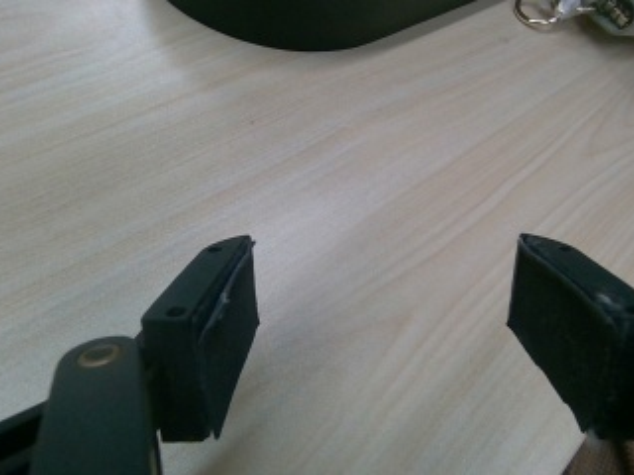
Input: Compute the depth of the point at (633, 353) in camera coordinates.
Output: The z-distance from the camera to the point at (633, 353) is 6.4 centimetres.
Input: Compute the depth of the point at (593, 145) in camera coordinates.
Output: The z-distance from the camera to the point at (593, 145) is 21.1 centimetres.
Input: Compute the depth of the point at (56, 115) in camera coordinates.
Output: The z-distance from the camera to the point at (56, 115) is 16.1 centimetres.
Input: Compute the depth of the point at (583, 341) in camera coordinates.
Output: The z-distance from the camera to the point at (583, 341) is 7.2 centimetres.
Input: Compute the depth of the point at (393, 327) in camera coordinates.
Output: The z-distance from the camera to the point at (393, 327) is 14.7 centimetres.
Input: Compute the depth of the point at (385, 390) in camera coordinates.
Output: The z-distance from the camera to the point at (385, 390) is 13.7 centimetres.
